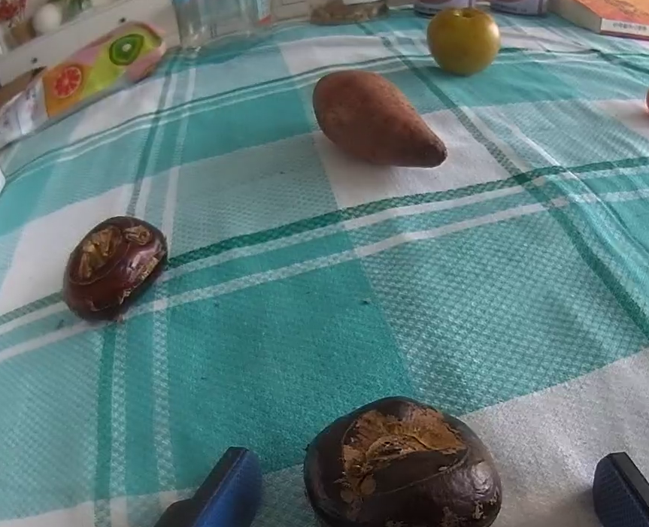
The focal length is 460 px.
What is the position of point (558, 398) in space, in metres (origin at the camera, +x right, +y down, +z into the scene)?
(0.065, 0.037, 0.114)

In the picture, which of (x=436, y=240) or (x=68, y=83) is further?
(x=68, y=83)

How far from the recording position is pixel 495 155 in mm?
205

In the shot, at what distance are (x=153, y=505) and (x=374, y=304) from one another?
9.2 cm

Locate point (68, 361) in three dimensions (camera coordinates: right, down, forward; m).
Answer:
(-0.099, 0.032, 0.154)

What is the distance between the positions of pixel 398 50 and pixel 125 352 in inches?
11.29

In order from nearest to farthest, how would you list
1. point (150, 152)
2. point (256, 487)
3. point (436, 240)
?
point (256, 487) < point (436, 240) < point (150, 152)

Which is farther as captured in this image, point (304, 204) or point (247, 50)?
point (247, 50)

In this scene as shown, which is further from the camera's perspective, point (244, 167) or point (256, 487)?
point (244, 167)

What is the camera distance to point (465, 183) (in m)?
0.192

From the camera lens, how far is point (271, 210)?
0.195m

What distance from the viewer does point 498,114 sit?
0.237m

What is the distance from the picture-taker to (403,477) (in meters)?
0.085

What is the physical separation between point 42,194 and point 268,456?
241 millimetres

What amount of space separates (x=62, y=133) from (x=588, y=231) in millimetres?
376

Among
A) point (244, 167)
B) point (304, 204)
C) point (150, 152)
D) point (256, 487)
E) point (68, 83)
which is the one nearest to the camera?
point (256, 487)

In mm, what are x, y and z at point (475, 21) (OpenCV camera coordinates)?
(86, -158, 257)

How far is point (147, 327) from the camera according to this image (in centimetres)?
15.9

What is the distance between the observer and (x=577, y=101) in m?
0.247

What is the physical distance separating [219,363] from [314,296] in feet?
0.128

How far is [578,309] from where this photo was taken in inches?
5.34

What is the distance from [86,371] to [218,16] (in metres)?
0.351

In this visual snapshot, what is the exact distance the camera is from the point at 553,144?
0.209 metres
